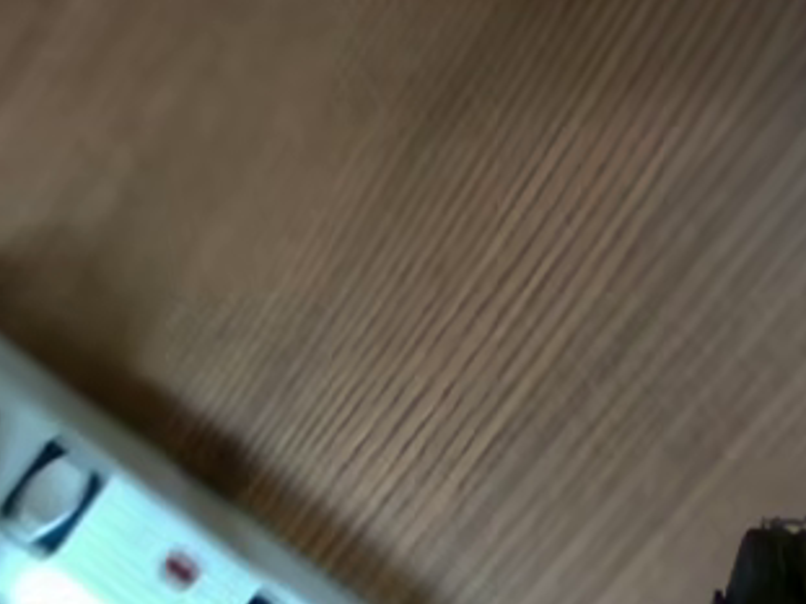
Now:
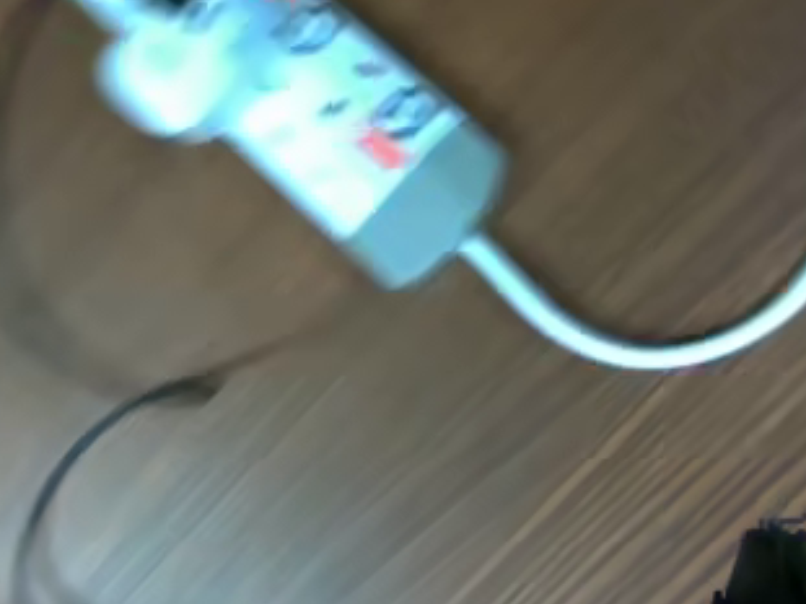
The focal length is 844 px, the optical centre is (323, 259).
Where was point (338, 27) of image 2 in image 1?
[103, 471]
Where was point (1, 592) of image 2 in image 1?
out of view
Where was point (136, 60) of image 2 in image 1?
out of view
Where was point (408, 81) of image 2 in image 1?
[251, 572]
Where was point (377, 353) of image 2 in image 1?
out of view
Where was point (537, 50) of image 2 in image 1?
[478, 465]
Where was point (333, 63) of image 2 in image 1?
[112, 557]
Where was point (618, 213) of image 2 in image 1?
out of view
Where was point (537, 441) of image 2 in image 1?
out of view
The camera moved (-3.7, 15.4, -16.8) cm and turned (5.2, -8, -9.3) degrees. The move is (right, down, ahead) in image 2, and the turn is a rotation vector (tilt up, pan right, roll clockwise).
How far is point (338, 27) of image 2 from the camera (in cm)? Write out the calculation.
In image 1: (103, 471)
Lens distortion: small
Corrected for the turn = (103, 471) rotated by (-5.2, 8, 9.3) degrees = (184, 518)
Shift in y = 518 - 27 = 491 px
Pixels from centre = 518 - 259 = 259 px
Depth = (focal length * move down - pixels from centre * move ahead) / shift = (844 * 15.4 - 259 * (-16.8)) / 491 = (12997.6 - (-4351.2)) / 491 = 17348.8 / 491 = 35.3 cm
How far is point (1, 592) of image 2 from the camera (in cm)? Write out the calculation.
In image 1: out of view, so can't triangulate
Depth by eye ~ 40.6 cm
